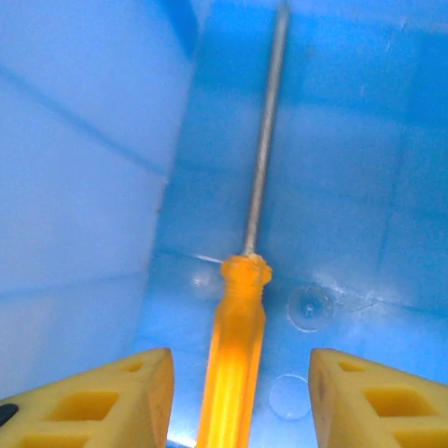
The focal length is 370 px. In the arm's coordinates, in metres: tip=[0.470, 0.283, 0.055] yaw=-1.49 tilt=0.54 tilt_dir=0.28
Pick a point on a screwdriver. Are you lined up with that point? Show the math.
Screwdriver: at (237, 331)
Where the gripper would land: (250, 343)
Offset right in the picture ~ -0.004 m
Offset up in the picture ~ 0.003 m
Picture right, in the arm's axes = (cos(yaw), sin(yaw)) = (cos(-1.49), sin(-1.49)) = (0.081, -0.997)
Picture up, in the arm's axes = (-sin(yaw), cos(yaw)) = (0.997, 0.081)
Move = offset right * picture right + offset up * picture up = -0.004 * (0.081, -0.997) + 0.003 * (0.997, 0.081) = (0.003, 0.004) m
Target = tip + move = (0.470, 0.283) + (0.003, 0.004) = (0.473, 0.287) m
Length of the move = sqrt(0.003**2 + 0.004**2) = 0.005 m
Lined up (within 0.02 m)? 0.005 < 0.02, so yes
